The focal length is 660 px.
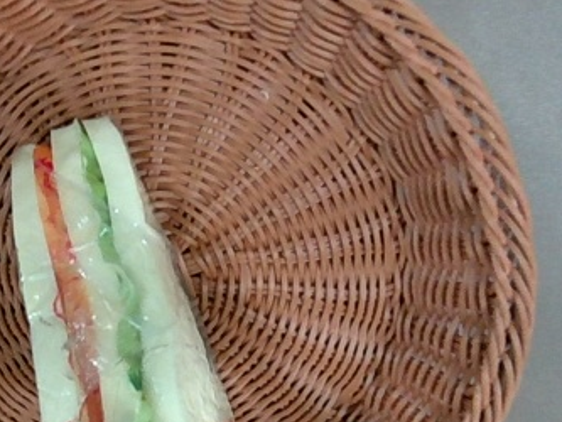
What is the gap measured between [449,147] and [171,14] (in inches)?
4.83

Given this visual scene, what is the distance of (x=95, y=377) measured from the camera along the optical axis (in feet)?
0.650

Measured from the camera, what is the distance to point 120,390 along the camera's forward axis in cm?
19.6

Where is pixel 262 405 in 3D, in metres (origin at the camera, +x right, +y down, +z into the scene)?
(-0.009, 0.089, 0.298)

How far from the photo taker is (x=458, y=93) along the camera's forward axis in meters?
0.240

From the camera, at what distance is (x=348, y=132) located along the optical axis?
0.282 metres

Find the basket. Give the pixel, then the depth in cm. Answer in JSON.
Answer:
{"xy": [380, 147], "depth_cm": 28.1}

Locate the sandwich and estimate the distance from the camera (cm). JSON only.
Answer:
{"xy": [110, 311], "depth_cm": 21.1}

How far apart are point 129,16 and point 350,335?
0.547ft

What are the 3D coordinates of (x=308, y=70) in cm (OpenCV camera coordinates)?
(1.0, -5.8, 27.5)

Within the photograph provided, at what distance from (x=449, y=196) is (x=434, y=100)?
3.9 centimetres

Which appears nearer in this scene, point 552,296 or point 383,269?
point 383,269

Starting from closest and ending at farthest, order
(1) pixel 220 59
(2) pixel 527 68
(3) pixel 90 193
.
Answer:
(3) pixel 90 193
(1) pixel 220 59
(2) pixel 527 68

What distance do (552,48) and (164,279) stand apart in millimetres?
192

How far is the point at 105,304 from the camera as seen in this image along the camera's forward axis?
0.698ft

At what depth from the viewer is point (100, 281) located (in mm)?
218

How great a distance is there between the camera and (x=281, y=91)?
277 mm

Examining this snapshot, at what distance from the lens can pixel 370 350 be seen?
297 millimetres

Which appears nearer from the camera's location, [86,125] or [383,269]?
[86,125]
